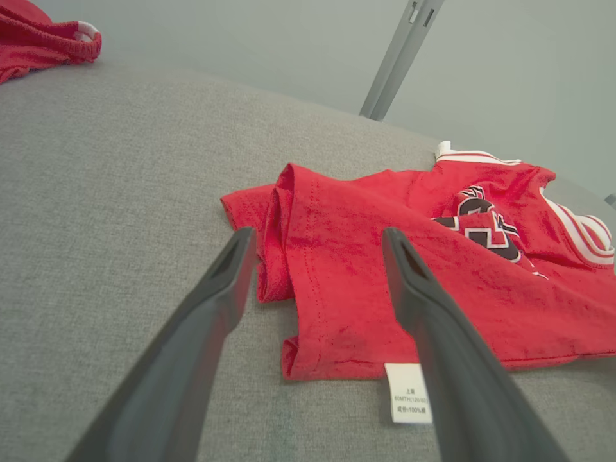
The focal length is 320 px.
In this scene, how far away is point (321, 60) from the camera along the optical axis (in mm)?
681

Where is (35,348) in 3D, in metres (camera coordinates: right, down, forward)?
(-0.131, 0.057, 0.147)

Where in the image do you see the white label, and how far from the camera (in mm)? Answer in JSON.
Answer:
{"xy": [409, 393], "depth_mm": 180}

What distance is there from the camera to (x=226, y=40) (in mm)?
634

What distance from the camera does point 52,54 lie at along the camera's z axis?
28.9cm

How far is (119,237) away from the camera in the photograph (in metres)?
0.194

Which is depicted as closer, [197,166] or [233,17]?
[197,166]

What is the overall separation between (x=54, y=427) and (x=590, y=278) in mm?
421

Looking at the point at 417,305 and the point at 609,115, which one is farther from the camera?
the point at 609,115

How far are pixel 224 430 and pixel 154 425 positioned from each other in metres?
0.116

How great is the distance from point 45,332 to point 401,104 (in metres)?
0.816

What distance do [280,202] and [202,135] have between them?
0.137 m

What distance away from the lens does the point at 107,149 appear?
23.9 centimetres

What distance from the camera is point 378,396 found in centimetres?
18.4

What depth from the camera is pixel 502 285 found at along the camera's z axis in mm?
227

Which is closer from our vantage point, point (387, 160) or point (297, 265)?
point (297, 265)

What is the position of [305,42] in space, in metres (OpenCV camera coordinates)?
(-0.004, -0.403, 0.651)

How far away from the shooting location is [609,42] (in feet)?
2.288

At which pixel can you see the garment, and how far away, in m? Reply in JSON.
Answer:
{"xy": [477, 276], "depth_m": 0.226}
